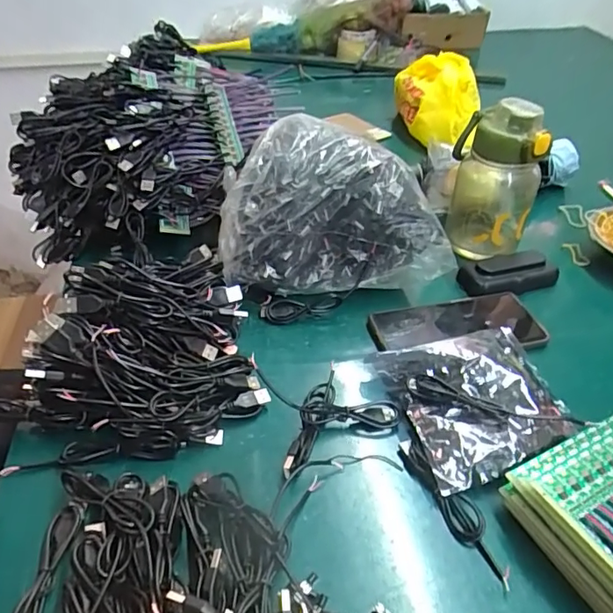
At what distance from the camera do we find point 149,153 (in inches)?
22.10

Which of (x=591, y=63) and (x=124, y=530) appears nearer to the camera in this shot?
(x=124, y=530)

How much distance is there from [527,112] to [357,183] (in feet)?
0.597

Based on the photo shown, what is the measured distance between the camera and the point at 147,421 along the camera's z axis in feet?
1.250

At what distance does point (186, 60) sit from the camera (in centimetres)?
73.2

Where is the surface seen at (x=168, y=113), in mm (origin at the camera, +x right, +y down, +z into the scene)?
(-161, -224, 599)

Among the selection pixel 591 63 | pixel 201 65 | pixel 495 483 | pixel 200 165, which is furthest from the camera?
pixel 591 63

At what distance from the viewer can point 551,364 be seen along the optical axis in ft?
1.633

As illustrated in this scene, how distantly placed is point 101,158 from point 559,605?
561 millimetres

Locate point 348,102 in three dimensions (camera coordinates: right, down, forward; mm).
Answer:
(90, -443, 1117)

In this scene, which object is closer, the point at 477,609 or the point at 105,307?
the point at 477,609

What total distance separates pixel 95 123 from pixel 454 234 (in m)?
0.446

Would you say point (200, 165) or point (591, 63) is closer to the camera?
point (200, 165)

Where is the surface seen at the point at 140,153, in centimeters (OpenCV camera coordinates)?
(-17.9, -16.5, 55.3)

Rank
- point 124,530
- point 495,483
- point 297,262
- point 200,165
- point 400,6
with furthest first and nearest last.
point 400,6 → point 200,165 → point 297,262 → point 495,483 → point 124,530

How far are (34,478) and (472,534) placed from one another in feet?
1.008

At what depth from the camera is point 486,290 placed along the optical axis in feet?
1.808

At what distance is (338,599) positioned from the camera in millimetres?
318

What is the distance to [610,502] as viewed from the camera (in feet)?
1.051

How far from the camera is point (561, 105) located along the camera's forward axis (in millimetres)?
1415

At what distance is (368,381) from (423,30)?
95.7 cm

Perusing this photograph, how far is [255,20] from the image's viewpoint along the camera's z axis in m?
1.071

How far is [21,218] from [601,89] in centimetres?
161.3
